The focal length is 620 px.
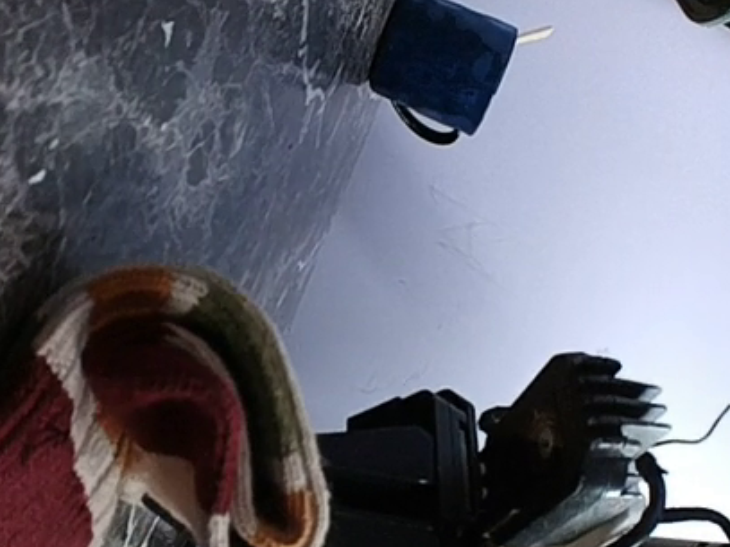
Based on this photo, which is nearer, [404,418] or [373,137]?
[404,418]

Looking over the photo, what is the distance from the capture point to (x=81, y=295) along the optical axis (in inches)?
3.39

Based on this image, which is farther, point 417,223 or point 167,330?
point 417,223

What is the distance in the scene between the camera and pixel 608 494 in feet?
0.389

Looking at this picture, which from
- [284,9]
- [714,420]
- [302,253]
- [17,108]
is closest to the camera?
[17,108]

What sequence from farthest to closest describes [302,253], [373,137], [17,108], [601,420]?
[373,137], [302,253], [601,420], [17,108]

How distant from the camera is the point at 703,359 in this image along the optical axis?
2.569 feet

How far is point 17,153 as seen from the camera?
0.065 m

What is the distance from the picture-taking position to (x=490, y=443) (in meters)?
0.164

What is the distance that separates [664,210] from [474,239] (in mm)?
267

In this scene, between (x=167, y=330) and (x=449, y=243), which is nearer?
(x=167, y=330)

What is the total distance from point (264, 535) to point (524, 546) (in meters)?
0.080

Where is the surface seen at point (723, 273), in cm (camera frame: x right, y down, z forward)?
(50.3, -0.4, 76.5)

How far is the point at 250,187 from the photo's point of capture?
0.205 m

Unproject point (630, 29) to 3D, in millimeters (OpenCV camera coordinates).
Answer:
(357, -322, 727)

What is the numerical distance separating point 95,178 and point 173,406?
0.038m

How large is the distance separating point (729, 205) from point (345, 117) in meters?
0.628

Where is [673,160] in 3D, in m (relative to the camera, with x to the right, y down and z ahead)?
(0.414, -0.151, 0.747)

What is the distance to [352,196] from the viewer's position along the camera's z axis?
0.745 m

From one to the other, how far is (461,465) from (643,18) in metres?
0.752

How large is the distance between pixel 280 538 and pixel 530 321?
0.719m

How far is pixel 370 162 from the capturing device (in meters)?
0.740

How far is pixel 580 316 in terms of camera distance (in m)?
0.777
